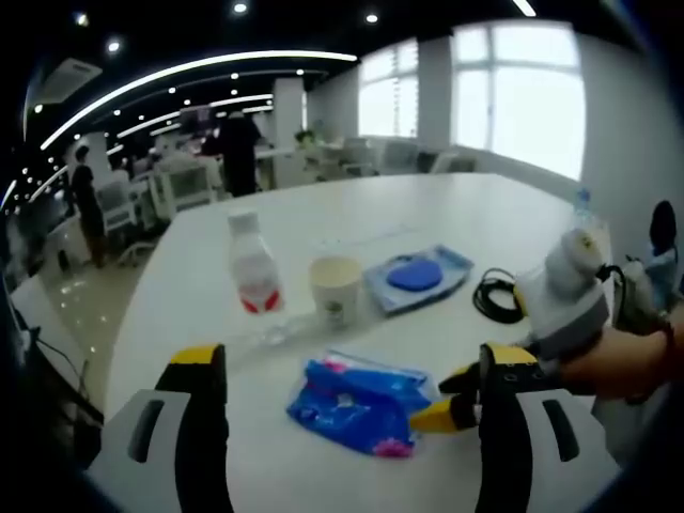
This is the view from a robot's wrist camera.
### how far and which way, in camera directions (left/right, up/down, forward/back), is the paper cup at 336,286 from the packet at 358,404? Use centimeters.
left: 2.4 cm, up: 10.8 cm and forward: 7.3 cm

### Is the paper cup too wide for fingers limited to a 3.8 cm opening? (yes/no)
yes

